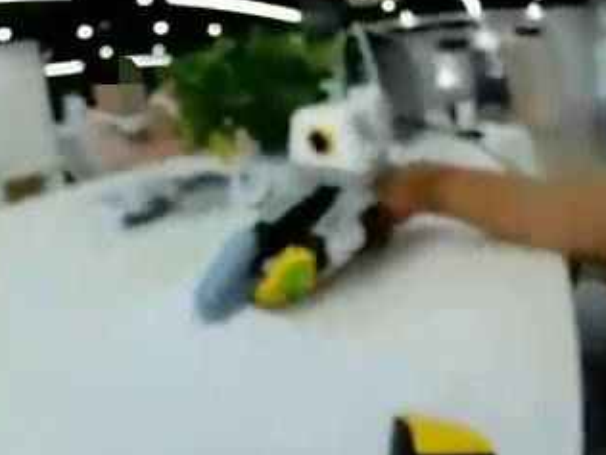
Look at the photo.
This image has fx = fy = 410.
Under 23 centimetres from the camera, pixel (8, 298)? (yes/no) -> No
At what distance from the camera does pixel (338, 450) appear, in cm? Number only. -> 16.6
How far is pixel (355, 131) from where the picture was taken, in cm? Number only. -> 33.0
Please tell me the depth of pixel (144, 302) as seen from the camera. Give it in cm. Number only. -> 32.1
Find the depth of pixel (43, 434). Give it in cm. Number only. -> 16.6
Need depth of pixel (472, 452) from the camera. Give it in cm. Number only. -> 8.9
Where along the depth axis is pixel (39, 123), counting from the camera, in cm? Number only. -> 425.9
